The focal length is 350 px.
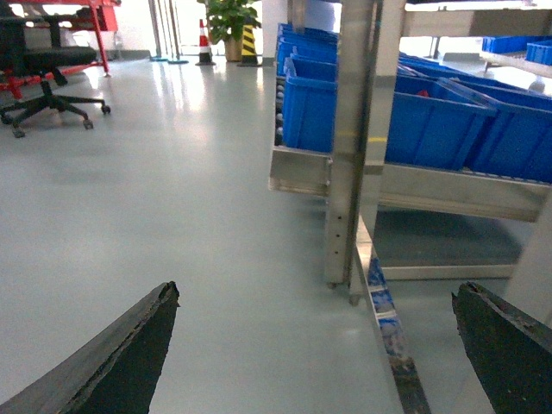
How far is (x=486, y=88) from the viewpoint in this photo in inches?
43.60

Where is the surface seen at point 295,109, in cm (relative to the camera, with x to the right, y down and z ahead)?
(2.8, -23.7, 77.6)

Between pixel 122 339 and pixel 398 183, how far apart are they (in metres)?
0.818

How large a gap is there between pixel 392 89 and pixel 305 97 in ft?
0.698

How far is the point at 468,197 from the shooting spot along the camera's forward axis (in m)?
0.854

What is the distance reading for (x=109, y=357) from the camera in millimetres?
71

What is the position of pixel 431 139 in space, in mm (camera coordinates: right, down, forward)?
(354, -178, 818)

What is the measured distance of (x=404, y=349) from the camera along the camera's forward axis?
52.3cm

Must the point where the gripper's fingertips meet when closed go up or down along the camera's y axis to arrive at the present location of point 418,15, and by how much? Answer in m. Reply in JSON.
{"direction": "up", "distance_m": 0.333}

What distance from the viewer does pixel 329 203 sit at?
78.2 cm

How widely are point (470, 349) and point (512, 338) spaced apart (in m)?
0.018

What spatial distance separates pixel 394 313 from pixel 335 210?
0.894 ft

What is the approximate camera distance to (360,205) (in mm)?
718

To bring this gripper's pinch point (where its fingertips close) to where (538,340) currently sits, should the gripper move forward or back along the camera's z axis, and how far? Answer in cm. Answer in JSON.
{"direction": "back", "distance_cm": 2.9}

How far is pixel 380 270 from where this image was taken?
0.684 meters

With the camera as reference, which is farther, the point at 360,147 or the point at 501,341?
the point at 360,147

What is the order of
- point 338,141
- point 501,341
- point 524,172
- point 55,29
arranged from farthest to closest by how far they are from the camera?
point 55,29 → point 524,172 → point 338,141 → point 501,341

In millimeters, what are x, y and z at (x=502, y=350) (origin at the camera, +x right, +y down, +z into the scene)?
(51, 32, 80)

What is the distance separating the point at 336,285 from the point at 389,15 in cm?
63.9

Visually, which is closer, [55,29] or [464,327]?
[464,327]

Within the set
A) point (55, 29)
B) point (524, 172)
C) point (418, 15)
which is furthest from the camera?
point (55, 29)

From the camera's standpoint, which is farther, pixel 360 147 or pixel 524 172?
pixel 524 172

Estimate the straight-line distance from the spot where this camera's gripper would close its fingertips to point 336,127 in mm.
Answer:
623

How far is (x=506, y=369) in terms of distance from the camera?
7.9cm

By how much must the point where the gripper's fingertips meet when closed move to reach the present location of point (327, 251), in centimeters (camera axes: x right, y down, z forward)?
(10.0, 6.9, 74.6)

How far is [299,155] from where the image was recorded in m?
0.777

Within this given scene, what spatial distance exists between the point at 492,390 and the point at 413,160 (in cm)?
82.6
